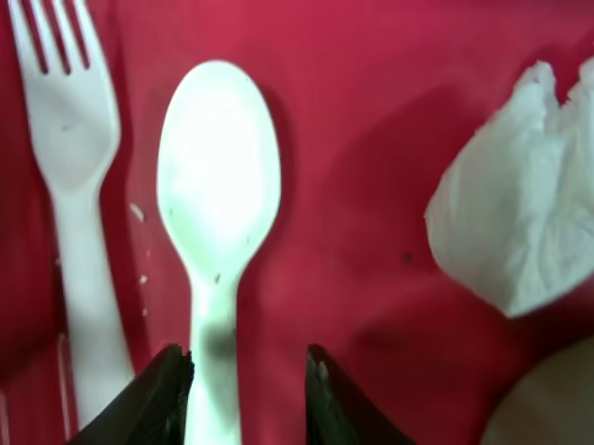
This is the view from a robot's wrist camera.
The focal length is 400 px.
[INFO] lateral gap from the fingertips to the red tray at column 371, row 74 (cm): right by 4
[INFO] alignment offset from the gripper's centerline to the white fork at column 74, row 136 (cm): left by 5 / up by 5
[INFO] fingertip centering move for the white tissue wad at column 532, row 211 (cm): right by 6 / up by 4
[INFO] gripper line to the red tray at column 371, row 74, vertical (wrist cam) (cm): up by 6
